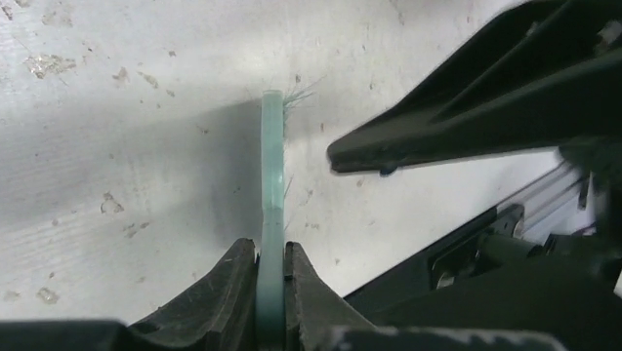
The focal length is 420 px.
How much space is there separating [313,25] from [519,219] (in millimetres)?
417

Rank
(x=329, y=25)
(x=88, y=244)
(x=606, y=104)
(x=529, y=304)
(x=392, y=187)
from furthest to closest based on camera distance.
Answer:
(x=392, y=187) → (x=329, y=25) → (x=88, y=244) → (x=529, y=304) → (x=606, y=104)

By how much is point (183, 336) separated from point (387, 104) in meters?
0.334

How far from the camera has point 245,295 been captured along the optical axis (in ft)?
0.309

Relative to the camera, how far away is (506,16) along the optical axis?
0.147 metres

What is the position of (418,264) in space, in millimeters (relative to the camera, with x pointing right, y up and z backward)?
(112, -94, -444)

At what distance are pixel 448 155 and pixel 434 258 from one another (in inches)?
14.10

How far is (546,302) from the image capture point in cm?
15.7

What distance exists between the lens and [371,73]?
0.357 meters

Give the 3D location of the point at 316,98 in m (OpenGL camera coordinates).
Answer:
(0.004, 0.057, -0.323)

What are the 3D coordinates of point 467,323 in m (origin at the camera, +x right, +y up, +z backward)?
(0.058, -0.055, -0.156)

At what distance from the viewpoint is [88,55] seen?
218 millimetres

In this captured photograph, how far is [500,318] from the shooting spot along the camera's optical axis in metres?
0.154

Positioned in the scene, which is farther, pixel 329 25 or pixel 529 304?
pixel 329 25

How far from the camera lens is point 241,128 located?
0.284 meters

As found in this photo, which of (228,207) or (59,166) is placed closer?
(59,166)

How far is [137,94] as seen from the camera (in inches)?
9.33

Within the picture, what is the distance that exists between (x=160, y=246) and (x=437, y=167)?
0.292 meters

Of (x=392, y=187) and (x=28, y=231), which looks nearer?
(x=28, y=231)

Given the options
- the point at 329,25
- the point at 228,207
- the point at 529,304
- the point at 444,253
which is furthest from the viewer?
the point at 444,253

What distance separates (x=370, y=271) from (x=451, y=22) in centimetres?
24.8

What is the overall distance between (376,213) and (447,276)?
15.3 cm

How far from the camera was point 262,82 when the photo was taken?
0.290m
